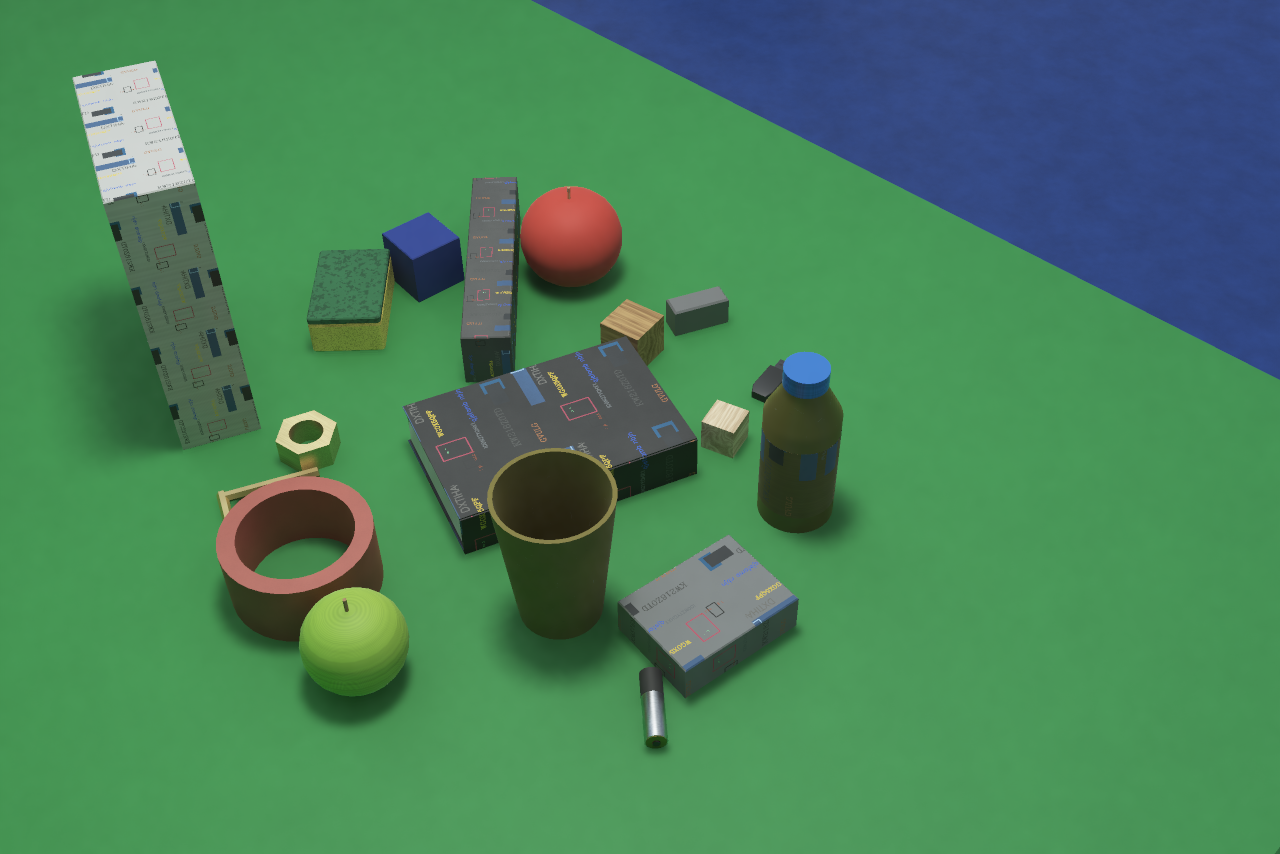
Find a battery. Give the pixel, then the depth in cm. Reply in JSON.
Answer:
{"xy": [653, 708], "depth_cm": 88.8}

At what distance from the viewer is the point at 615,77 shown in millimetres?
1417

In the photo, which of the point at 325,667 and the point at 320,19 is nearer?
the point at 325,667

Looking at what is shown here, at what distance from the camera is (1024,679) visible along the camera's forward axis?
3.008 ft

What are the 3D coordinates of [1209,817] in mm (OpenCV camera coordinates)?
(325, 223, 848)

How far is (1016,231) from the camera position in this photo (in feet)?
7.93

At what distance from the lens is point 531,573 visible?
0.89 metres

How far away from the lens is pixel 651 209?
126.7 cm

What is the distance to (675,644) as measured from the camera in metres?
0.90

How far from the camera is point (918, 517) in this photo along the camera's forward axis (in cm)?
101.3

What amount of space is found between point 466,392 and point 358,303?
0.444 ft

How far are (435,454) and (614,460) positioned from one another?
12.2 cm

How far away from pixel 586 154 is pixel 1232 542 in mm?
641

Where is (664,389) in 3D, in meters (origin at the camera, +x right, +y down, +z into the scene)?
(0.018, -0.028, 1.107)

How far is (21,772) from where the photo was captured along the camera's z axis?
2.882 feet

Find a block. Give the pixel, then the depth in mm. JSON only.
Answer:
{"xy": [697, 311], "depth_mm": 1139}

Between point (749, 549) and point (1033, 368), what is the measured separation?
0.28m

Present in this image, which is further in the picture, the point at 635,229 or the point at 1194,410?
the point at 635,229

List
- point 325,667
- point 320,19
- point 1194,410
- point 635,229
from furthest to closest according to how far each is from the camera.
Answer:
1. point 320,19
2. point 635,229
3. point 1194,410
4. point 325,667
